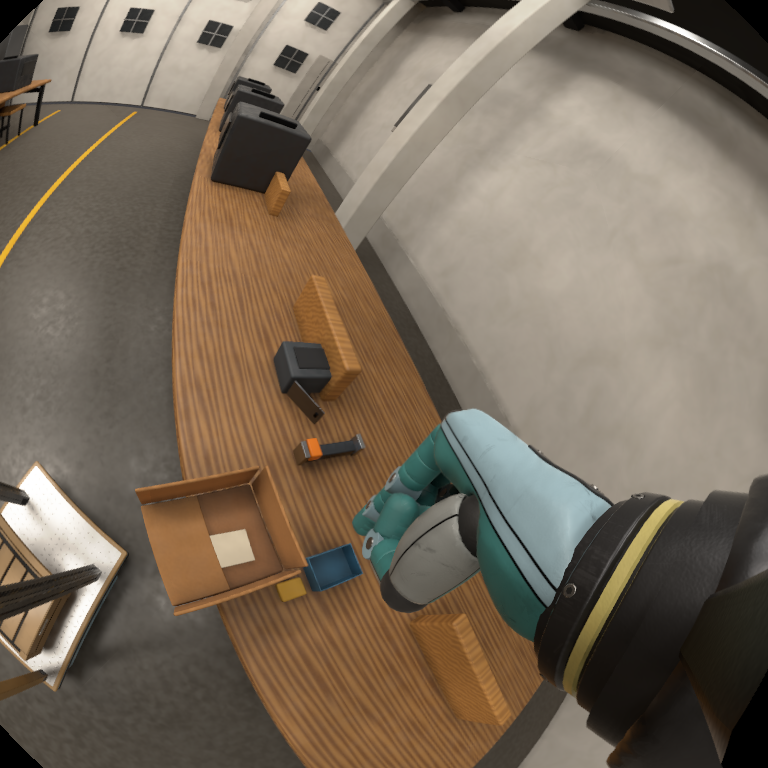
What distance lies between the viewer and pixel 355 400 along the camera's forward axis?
110.7 cm

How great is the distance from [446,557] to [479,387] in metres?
2.818

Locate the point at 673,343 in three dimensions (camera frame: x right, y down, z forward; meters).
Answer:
(2.096, -0.293, 1.529)

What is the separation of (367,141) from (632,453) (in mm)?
5566

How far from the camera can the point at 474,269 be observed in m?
2.829

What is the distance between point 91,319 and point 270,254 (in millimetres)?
1208

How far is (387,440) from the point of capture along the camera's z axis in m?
1.089

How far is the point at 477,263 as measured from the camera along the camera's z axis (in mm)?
2799

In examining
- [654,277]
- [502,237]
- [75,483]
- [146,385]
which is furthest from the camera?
[502,237]

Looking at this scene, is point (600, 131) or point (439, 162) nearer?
point (600, 131)

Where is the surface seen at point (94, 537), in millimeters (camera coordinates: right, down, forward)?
(-1082, 574, 688)

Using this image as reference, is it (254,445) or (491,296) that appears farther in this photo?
(491,296)

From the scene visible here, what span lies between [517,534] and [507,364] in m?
2.769

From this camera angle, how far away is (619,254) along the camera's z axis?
1.787 metres

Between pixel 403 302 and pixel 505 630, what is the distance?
125.77 inches

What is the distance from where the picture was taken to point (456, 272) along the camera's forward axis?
2.989m

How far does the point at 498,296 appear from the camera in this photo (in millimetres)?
2653

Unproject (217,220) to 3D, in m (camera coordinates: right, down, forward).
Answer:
(-0.805, -0.790, 1.200)

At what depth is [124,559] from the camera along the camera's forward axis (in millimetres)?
733

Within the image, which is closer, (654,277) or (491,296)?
(654,277)

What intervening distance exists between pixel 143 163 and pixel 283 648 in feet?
14.170

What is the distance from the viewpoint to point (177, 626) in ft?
2.605

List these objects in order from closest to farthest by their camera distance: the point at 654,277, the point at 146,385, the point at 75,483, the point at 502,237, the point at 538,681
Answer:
the point at 538,681 → the point at 75,483 → the point at 146,385 → the point at 654,277 → the point at 502,237
